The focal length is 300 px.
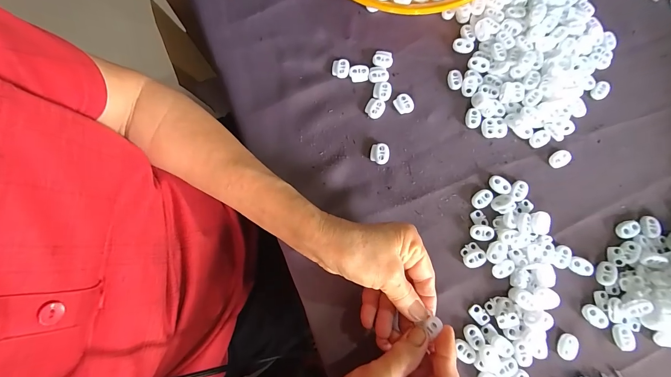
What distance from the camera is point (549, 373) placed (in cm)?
27.4

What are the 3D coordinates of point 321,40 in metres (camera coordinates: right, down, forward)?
(-0.017, -0.172, 0.353)

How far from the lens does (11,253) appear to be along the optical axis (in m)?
0.163

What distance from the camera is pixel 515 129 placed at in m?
0.320

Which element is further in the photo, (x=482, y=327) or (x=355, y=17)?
(x=355, y=17)

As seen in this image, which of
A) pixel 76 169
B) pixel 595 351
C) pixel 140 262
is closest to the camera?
pixel 76 169

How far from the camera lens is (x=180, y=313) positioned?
281 millimetres

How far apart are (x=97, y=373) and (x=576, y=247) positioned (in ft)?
1.384

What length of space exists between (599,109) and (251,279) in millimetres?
431

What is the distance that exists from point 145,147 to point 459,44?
1.120ft

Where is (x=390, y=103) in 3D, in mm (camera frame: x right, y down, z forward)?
(60, -93, 334)

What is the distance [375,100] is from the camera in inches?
13.02

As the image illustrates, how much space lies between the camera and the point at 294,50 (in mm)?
351

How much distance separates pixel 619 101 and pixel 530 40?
118mm

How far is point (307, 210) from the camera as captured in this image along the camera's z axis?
239mm

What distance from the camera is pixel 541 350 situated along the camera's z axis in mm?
274

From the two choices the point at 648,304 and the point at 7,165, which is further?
the point at 648,304

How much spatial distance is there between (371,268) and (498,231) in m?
0.151

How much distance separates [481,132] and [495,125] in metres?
0.016

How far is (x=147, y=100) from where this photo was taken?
26.1 cm

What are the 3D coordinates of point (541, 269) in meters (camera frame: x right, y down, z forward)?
(0.193, 0.076, 0.284)

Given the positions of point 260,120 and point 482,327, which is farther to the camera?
point 260,120

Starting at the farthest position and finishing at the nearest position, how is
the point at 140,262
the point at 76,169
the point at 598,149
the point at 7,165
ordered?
1. the point at 598,149
2. the point at 140,262
3. the point at 76,169
4. the point at 7,165
